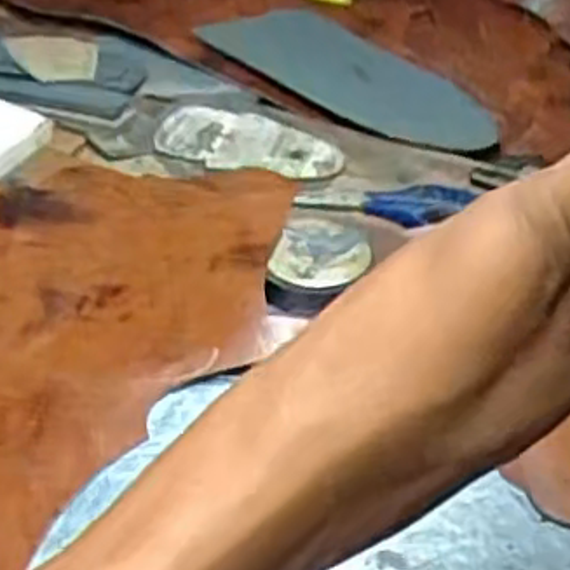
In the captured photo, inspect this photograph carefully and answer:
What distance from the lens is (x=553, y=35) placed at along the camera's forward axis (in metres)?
1.113

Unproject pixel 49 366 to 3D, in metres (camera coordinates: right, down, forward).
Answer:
(-0.131, 0.046, 0.582)

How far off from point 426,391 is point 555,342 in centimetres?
5.1

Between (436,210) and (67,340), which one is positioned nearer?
(67,340)

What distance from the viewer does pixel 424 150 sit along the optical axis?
0.903m

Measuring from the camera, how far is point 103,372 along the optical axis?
58.3 centimetres

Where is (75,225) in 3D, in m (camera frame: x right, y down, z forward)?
(-0.138, -0.039, 0.687)

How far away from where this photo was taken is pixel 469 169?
0.870 metres

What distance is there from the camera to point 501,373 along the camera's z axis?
0.339 m

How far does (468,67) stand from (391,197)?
282 millimetres

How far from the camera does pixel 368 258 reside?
665mm

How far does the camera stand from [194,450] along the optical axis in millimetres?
328

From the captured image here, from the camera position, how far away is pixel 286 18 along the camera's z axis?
3.548 ft

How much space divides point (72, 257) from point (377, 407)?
0.378 metres

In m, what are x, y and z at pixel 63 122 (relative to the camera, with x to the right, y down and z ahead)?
(-0.180, -0.132, 0.846)

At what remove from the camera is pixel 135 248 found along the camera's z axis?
2.203ft

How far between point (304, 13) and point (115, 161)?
1.196 ft

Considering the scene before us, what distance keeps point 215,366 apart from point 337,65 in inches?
20.14

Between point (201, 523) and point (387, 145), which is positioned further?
point (387, 145)

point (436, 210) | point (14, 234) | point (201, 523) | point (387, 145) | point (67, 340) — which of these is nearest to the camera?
point (201, 523)

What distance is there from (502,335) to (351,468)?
0.211ft

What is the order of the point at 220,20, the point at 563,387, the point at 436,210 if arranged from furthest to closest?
the point at 220,20, the point at 436,210, the point at 563,387

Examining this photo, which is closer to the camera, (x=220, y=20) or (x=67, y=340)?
(x=67, y=340)
